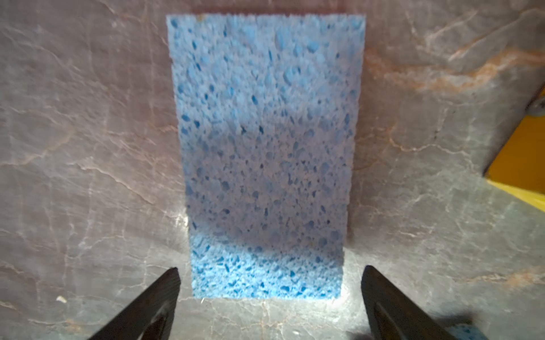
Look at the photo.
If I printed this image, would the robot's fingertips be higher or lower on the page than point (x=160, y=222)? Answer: In the image, the robot's fingertips appear lower than point (x=160, y=222).
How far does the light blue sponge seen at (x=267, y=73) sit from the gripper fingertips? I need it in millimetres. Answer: My estimate: 88 mm.
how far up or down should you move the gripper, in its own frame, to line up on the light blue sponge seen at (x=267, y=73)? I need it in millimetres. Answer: Shift 85 mm up.
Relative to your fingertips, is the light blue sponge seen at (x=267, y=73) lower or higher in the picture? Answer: The light blue sponge seen at (x=267, y=73) is higher in the picture.
